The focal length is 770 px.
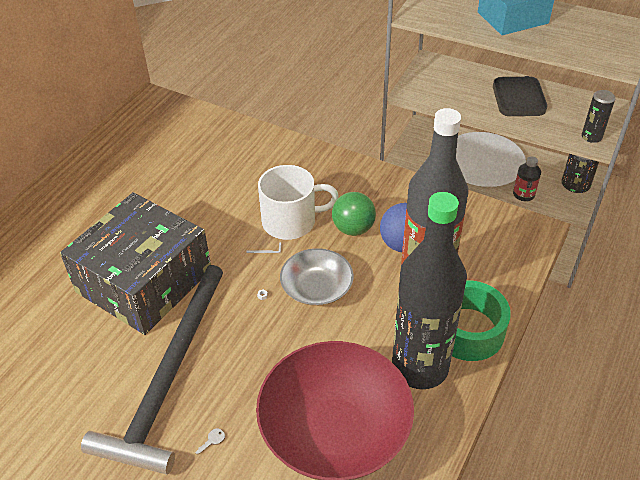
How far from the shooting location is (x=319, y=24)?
10.750 ft

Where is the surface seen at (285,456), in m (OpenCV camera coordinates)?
(-0.040, 0.254, 0.898)

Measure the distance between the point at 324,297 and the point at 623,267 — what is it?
1539 mm

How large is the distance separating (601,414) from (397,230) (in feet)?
3.871

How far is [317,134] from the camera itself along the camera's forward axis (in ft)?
9.116

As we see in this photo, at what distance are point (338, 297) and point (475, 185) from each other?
1.257 m

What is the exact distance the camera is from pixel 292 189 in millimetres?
1205

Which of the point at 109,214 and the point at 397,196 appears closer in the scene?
the point at 109,214

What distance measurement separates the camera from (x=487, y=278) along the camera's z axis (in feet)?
3.653

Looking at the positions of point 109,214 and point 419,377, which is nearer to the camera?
point 419,377

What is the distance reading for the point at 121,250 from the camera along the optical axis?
104.4cm

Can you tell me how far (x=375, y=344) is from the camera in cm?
103.8

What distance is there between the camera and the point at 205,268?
3.659ft

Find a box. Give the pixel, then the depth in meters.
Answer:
(137, 261), 1.029 meters

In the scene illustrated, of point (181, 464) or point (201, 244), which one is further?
point (201, 244)

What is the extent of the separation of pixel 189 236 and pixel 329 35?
2331mm

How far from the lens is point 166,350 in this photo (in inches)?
39.90

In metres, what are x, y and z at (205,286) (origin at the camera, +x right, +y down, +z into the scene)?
(-0.161, 0.065, 1.079)
